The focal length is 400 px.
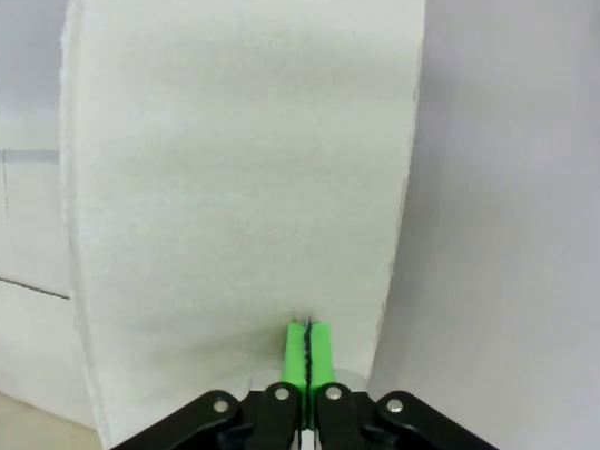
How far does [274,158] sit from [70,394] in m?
0.265

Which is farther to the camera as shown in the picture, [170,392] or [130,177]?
[170,392]

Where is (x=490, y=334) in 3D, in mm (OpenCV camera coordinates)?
(116, 66, 216)

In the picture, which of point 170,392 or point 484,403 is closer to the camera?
point 170,392

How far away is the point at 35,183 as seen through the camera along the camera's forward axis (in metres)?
0.209

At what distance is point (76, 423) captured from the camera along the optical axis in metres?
0.260

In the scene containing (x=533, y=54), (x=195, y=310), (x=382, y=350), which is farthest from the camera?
(x=382, y=350)

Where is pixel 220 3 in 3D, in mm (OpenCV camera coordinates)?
(-22, -62, 98)

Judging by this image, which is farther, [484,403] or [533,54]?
[484,403]

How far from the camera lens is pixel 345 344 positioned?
143 millimetres

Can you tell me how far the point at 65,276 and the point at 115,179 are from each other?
0.162 m

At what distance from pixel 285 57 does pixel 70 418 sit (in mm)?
316

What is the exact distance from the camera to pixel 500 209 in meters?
0.197

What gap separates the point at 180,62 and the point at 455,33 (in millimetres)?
144

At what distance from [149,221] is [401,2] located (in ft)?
0.338

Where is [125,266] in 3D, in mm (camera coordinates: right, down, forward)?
(-54, 13, 114)

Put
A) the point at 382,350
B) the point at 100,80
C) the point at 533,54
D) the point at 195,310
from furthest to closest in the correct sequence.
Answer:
the point at 382,350 → the point at 533,54 → the point at 195,310 → the point at 100,80

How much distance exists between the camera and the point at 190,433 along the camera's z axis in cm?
8.4

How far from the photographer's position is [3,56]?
18.7cm

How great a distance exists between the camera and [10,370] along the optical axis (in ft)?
0.833

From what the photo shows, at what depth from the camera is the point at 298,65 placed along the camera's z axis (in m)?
0.109

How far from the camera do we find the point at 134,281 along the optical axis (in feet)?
0.382

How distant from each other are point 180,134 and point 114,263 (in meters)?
0.045
